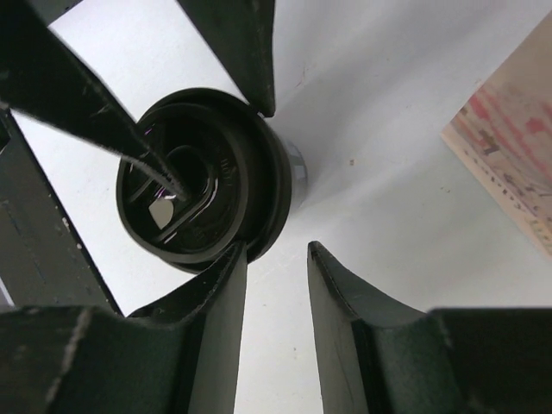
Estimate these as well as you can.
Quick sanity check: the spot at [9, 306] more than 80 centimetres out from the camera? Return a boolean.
False
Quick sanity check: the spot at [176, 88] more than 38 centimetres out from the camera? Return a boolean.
False
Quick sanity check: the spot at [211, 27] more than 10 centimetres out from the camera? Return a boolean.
True
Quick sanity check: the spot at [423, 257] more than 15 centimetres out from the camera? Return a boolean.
True
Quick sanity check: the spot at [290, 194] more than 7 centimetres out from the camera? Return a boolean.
True
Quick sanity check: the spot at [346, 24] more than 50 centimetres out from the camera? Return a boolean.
False
